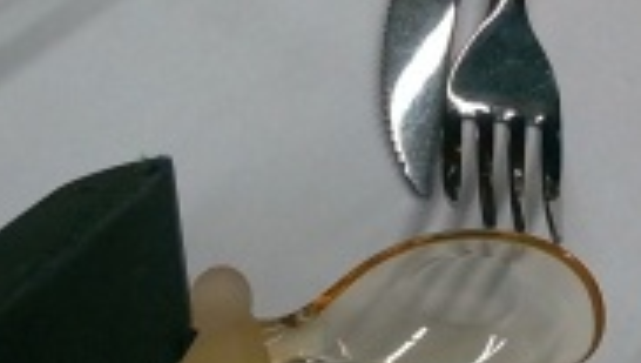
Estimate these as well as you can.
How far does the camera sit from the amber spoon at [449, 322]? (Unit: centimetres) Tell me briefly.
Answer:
The distance between the lens and the amber spoon at [449, 322] is 12.5 centimetres.
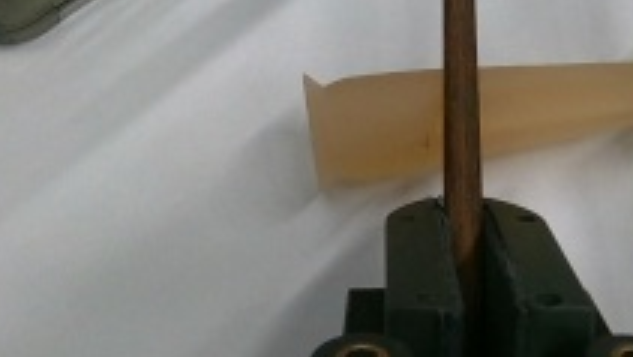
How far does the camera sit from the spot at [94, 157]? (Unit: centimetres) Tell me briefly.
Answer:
The distance between the lens and the spot at [94, 157] is 13.3 centimetres.
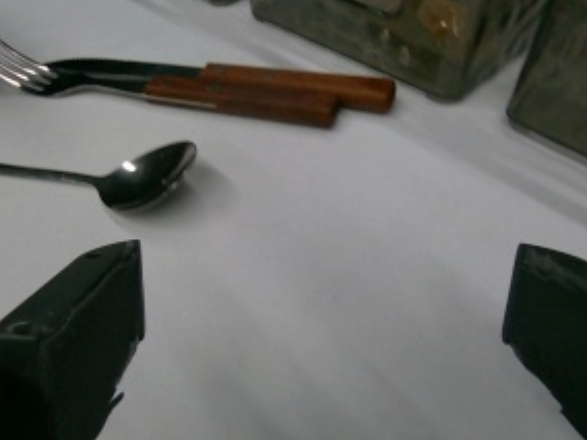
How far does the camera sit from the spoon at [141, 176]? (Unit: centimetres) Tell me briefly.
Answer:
The distance between the lens and the spoon at [141, 176] is 17.6 centimetres.
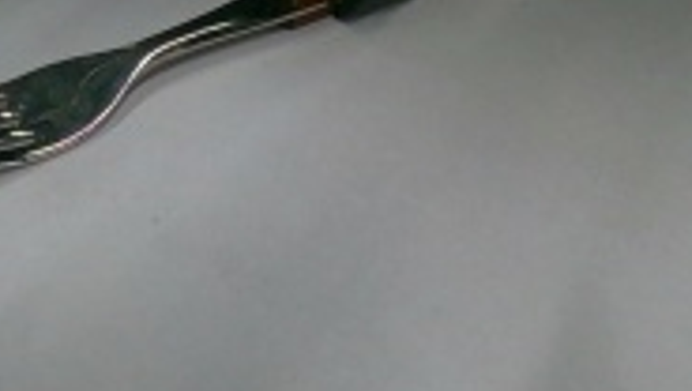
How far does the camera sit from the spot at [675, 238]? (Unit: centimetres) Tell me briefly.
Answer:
The distance between the lens and the spot at [675, 238] is 16.8 centimetres.
